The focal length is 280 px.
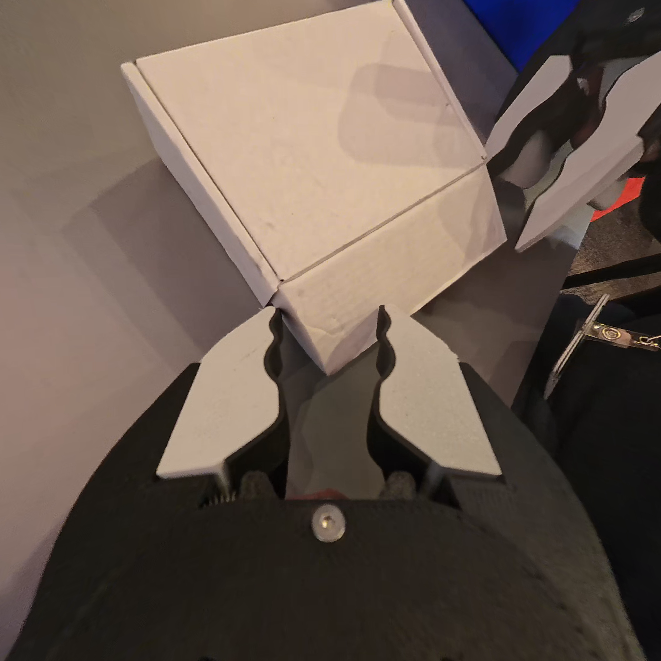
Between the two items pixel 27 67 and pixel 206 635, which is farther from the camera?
pixel 27 67

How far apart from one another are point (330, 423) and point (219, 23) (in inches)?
10.45

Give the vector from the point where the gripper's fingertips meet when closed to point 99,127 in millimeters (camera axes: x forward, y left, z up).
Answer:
(8, 126, 100)

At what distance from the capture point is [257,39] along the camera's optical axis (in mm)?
125

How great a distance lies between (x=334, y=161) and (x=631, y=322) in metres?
0.301

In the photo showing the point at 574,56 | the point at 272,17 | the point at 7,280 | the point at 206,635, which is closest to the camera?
the point at 206,635

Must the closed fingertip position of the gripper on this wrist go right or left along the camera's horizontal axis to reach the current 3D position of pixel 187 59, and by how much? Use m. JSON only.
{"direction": "left", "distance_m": 0.059}

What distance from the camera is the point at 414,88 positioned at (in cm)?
15.0

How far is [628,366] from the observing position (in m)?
0.217

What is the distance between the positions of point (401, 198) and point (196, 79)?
0.103 metres

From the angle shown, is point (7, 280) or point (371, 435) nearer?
point (371, 435)

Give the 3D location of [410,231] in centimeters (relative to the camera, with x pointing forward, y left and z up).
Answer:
(14.6, -4.2, 5.2)

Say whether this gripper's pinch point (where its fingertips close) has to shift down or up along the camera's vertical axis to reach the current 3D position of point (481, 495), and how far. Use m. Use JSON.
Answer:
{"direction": "down", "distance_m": 0.044}

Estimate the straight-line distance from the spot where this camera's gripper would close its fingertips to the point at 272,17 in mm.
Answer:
212

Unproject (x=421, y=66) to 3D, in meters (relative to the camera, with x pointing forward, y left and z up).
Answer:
(0.153, -0.050, 0.145)

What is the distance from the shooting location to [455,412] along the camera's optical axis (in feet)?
0.242

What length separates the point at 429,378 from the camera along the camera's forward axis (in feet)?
0.278

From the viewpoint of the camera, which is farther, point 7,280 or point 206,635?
point 7,280

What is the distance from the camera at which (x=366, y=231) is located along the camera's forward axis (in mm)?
135

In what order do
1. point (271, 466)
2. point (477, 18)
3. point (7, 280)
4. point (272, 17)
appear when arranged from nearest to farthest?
1. point (271, 466)
2. point (7, 280)
3. point (272, 17)
4. point (477, 18)

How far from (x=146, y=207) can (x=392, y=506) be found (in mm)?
185

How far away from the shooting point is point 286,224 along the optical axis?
0.122m

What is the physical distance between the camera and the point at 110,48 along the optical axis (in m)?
0.156

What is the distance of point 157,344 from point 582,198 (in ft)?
0.796

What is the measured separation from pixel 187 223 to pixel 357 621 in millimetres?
182

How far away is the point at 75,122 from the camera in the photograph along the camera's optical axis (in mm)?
148

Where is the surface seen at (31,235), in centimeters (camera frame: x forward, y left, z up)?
(13.7, 14.8, 4.7)
